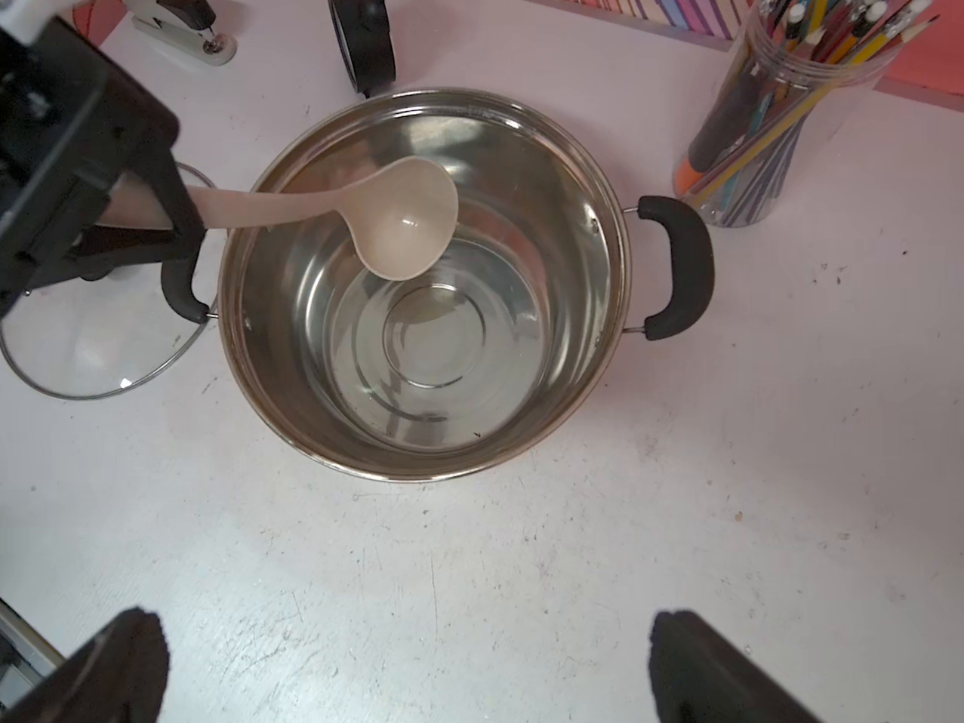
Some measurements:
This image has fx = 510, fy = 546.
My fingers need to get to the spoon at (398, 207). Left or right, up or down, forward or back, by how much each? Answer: It's 1.8 centimetres left, 0.5 centimetres up and 34.4 centimetres forward.
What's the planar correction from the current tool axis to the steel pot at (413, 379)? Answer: To center the steel pot at (413, 379) on the tool axis, the gripper moves 0.6 centimetres left and 12.3 centimetres down.
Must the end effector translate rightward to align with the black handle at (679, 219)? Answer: Yes
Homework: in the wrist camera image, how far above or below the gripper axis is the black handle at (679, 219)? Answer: Estimate: 2.0 centimetres up.
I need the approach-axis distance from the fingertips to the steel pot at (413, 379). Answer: About 31.2 centimetres.
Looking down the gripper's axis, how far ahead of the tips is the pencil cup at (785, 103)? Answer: Something like 29.2 centimetres.
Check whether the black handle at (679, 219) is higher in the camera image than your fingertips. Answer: Yes.
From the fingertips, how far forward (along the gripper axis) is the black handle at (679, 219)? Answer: Approx. 24.0 centimetres.
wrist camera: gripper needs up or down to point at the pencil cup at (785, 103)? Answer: Needs to go up.
